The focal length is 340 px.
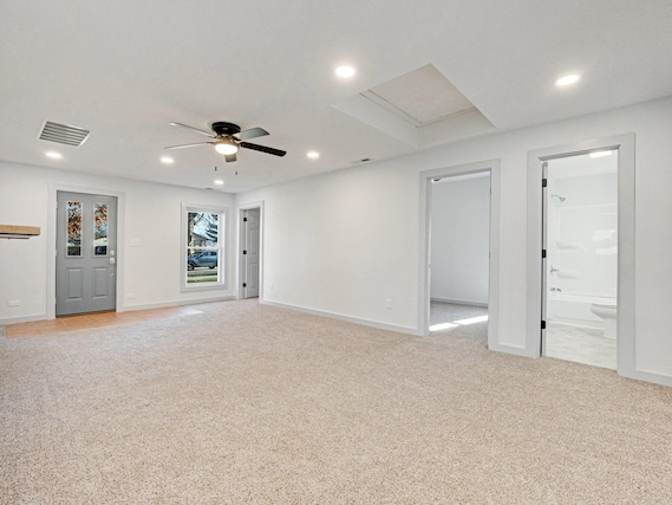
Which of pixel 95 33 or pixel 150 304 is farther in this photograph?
pixel 150 304

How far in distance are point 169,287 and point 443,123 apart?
585 cm

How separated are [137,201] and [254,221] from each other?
8.24 feet

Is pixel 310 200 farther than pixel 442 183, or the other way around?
pixel 442 183

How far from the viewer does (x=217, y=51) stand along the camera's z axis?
233cm

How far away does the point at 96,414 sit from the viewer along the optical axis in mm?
2347

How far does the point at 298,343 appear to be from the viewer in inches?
164

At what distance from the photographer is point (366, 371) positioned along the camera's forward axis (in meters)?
3.20

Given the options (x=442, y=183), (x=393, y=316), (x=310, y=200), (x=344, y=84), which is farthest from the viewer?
(x=442, y=183)

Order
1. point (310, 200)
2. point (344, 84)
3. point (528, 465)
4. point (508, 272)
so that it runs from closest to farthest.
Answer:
point (528, 465) < point (344, 84) < point (508, 272) < point (310, 200)

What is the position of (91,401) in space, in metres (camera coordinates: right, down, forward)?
(-1.81, 1.11, 2.54)

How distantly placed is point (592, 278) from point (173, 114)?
265 inches

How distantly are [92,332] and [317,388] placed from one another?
3612 millimetres

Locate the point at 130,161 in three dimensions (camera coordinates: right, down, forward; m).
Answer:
(-3.07, -1.36, 5.11)

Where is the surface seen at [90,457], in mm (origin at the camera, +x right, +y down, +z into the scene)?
(-1336, 1112, 1864)

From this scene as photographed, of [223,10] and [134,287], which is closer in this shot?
[223,10]

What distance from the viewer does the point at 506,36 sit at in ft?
7.05

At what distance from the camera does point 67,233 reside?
5787 mm

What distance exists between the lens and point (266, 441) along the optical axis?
2018 millimetres

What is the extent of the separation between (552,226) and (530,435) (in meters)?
5.22

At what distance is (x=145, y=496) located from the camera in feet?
5.11

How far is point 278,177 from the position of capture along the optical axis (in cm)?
636

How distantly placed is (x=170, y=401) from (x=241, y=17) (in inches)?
104
